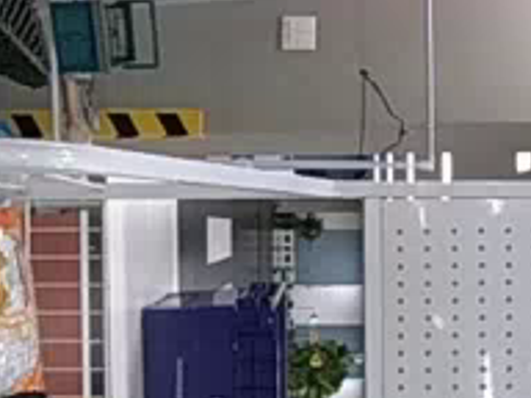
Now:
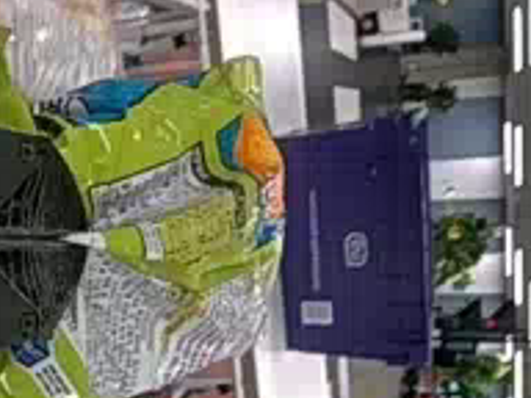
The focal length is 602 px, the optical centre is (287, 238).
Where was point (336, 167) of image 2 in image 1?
[202, 341]
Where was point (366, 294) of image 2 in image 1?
out of view
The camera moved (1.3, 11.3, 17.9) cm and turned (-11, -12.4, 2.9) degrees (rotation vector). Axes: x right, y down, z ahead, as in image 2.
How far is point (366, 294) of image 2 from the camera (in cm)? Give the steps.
In image 1: out of view, so can't triangulate
Estimated depth: about 129.0 cm
